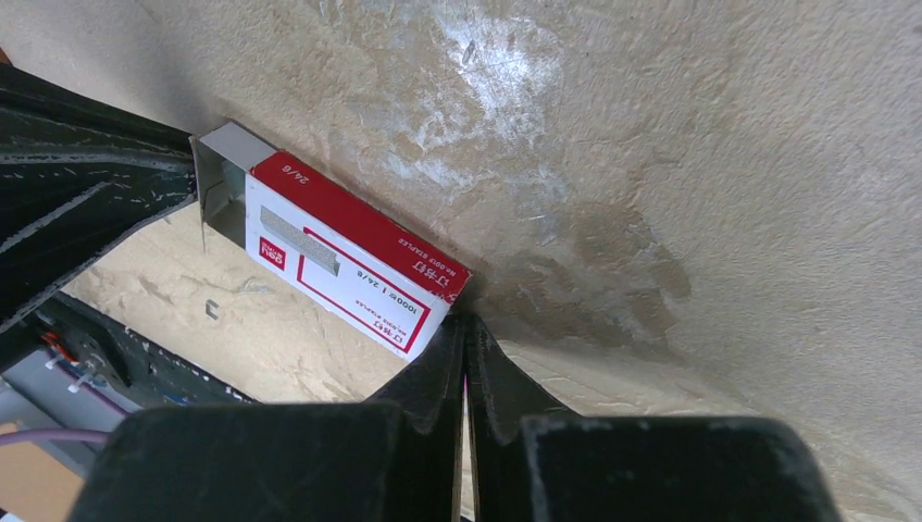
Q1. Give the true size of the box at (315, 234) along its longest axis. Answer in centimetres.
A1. about 8.5 centimetres

